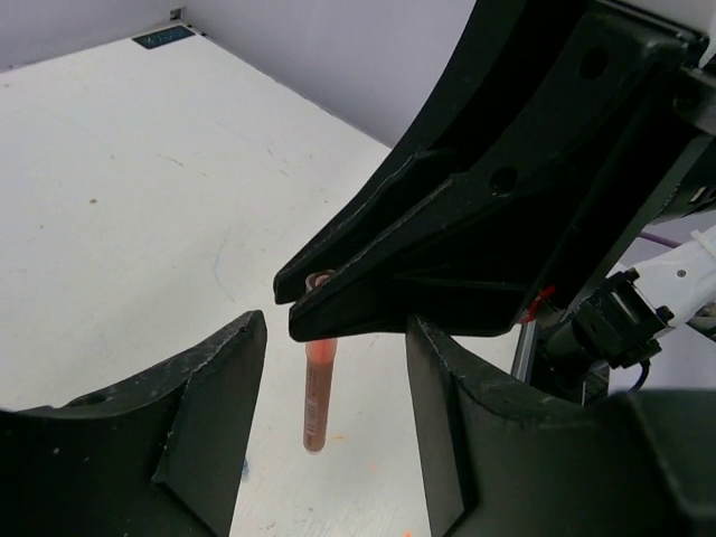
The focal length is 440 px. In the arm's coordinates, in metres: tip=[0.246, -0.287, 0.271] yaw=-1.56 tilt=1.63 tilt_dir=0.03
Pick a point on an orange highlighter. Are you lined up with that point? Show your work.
Orange highlighter: at (319, 351)
Where the gripper would land, going straight down: (333, 321)
Gap right in the picture ≈ 0.001 m
Gap up in the picture ≈ 0.002 m
Picture right, in the arm's axes = (cos(yaw), sin(yaw)) = (cos(-1.56), sin(-1.56)) = (0.011, -1.000)
Picture up, in the arm's axes = (-sin(yaw), cos(yaw)) = (1.000, 0.011)
Move = gap right × picture right + gap up × picture up = 0.001 × (0.011, -1.000) + 0.002 × (1.000, 0.011) = (0.002, -0.001) m
New position = tip + move = (0.246, -0.287) + (0.002, -0.001) = (0.248, -0.288) m
Distance to move = √(0.002² + (-0.001)²) = 0.002 m
Lined up (within 0.02 m)? 0.002 < 0.02, so yes
